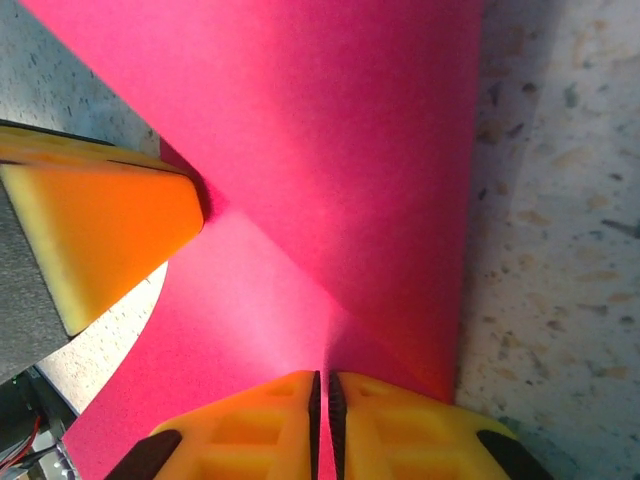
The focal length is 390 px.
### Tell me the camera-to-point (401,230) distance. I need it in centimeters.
6.6 centimeters.

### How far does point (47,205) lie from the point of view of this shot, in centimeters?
7.1 centimeters.

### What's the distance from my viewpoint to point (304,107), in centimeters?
6.7 centimeters.

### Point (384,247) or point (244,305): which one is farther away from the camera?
Point (244,305).

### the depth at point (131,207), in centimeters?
8.4 centimeters.

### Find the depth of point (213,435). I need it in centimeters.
6.4 centimeters.

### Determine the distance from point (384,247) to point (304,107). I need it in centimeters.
2.8 centimeters.

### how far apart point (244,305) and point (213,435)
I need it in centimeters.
4.4 centimeters.

